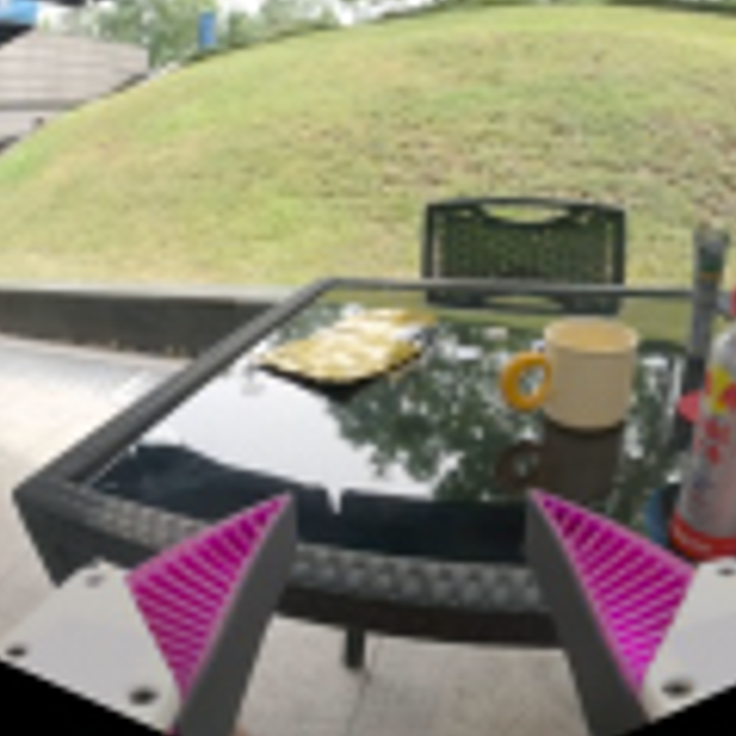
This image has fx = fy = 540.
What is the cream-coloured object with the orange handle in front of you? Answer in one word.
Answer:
Mug
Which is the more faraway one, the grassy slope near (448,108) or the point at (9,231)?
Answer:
point at (9,231)
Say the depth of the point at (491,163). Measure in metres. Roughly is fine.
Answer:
3.5
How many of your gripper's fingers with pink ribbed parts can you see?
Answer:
Two fingers
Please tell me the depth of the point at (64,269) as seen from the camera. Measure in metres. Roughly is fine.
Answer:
4.1
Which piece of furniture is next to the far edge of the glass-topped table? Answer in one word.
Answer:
Chair
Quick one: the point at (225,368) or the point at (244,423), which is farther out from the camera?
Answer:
point at (225,368)
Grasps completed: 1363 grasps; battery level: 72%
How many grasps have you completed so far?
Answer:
1363 grasps
